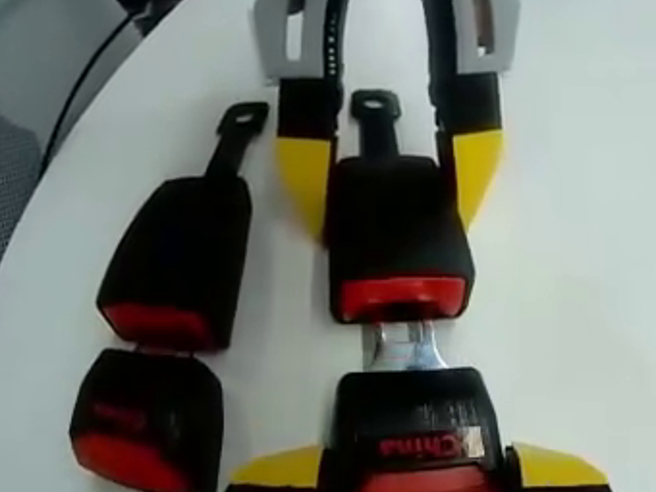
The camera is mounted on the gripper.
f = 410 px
Range to pixel x=300, y=408?
=> 14.2 cm
How far off is pixel x=392, y=66 from whoever took this picture?
=> 28.2 cm
whats closer to the camera pixel x=363, y=43 or pixel x=462, y=425
=> Pixel x=462, y=425
Depth reading at pixel x=437, y=384?
=> 12.0 cm
How far does pixel x=620, y=147 lie from the point of view of this shot?
=> 23.1 cm
